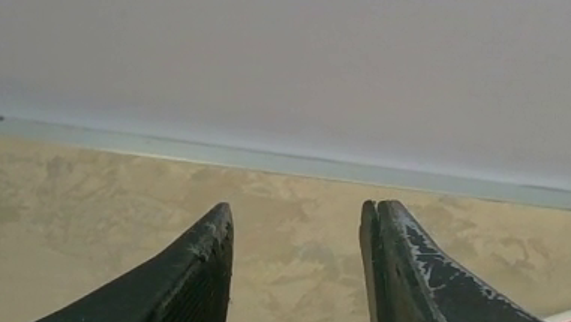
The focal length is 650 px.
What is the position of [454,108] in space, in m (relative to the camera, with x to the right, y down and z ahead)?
(0.151, -0.047, 0.560)

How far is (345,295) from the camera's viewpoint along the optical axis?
0.548m

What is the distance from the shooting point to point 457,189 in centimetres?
62.6

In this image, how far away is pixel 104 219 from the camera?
0.567 metres

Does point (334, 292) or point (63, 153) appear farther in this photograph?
point (63, 153)

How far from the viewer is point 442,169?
63.2 cm

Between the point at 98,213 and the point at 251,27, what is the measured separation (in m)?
0.209

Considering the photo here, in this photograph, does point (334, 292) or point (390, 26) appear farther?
point (334, 292)

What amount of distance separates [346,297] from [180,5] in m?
0.273

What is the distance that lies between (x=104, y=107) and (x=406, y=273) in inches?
21.25

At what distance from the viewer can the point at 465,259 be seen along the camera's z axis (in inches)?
22.77

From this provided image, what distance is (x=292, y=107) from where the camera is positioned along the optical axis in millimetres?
580

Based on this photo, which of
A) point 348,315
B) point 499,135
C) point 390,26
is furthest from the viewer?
point 499,135

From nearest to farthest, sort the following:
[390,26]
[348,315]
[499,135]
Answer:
[390,26] → [348,315] → [499,135]

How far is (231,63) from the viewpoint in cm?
54.1

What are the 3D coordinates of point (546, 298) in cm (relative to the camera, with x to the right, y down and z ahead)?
(23.2, 12.2, 56.3)

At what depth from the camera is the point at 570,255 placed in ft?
1.943

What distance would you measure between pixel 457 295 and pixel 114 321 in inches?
1.86

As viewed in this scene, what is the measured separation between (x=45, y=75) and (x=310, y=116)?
9.25 inches

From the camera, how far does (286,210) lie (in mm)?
591

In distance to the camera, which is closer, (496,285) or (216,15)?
(216,15)

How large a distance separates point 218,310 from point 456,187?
0.532 meters

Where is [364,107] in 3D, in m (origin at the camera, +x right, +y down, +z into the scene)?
(0.072, -0.048, 0.570)
